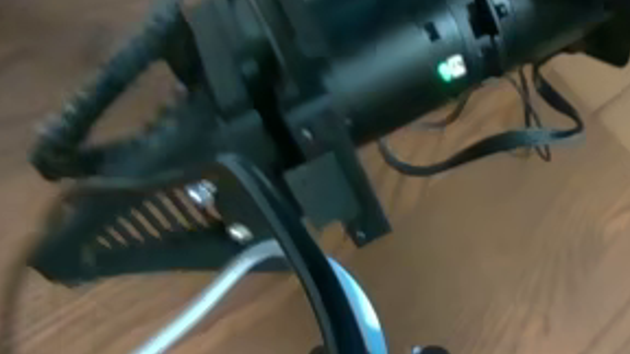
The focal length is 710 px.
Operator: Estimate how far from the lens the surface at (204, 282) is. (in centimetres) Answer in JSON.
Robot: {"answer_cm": 54.9}
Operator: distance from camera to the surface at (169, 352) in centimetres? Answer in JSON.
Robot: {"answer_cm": 51.0}
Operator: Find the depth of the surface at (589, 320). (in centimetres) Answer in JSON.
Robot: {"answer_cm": 71.7}
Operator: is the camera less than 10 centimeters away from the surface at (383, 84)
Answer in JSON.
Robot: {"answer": false}
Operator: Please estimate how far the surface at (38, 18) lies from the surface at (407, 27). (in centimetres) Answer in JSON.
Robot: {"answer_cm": 47.8}
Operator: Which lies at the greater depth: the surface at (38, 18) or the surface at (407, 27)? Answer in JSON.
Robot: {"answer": "surface at (38, 18)"}
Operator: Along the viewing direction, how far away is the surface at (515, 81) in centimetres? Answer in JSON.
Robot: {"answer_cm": 87.8}
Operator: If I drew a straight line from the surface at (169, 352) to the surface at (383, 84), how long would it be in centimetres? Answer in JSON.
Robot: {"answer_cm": 35.1}
